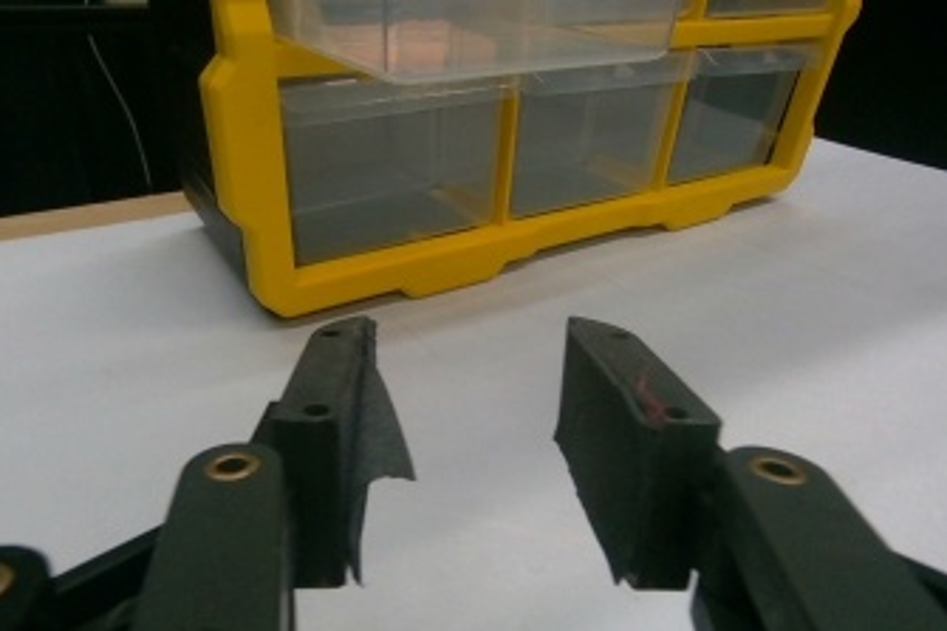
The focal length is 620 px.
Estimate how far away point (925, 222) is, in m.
0.422
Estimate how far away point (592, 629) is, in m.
0.162
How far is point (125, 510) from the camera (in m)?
0.193
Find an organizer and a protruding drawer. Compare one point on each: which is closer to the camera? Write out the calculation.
Organizer: at (267, 270), depth ≈ 26.5 cm
Protruding drawer: at (490, 38), depth ≈ 18.3 cm
Comparison: 18.3 < 26.5
Closer: protruding drawer
